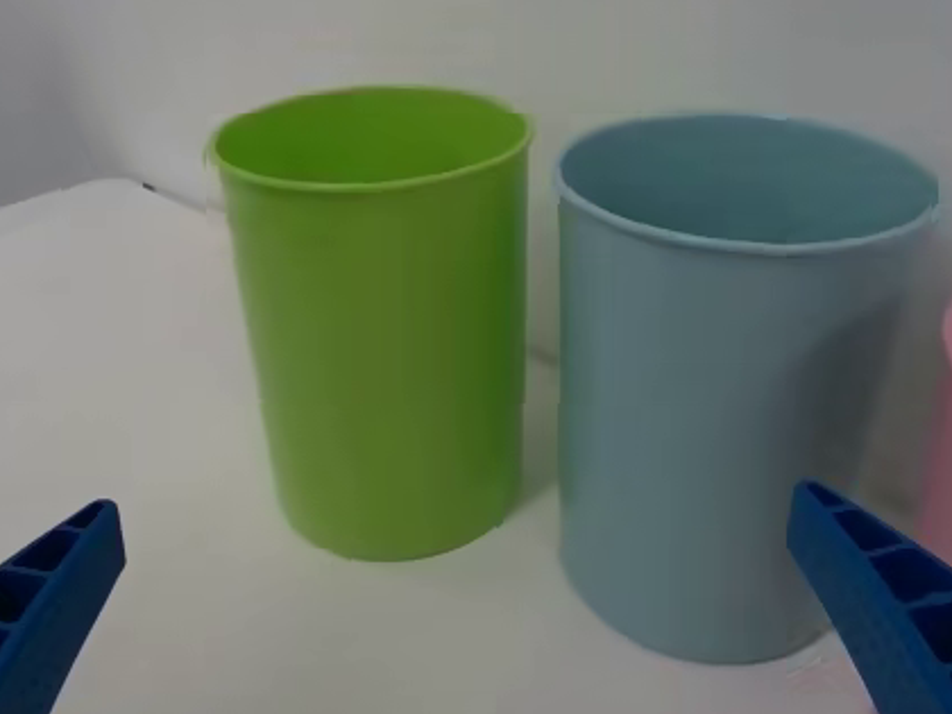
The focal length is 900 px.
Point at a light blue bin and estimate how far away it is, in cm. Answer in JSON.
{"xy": [724, 443], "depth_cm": 35.9}
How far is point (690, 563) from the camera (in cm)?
39.5
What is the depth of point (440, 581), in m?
0.472
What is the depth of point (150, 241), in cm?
87.6
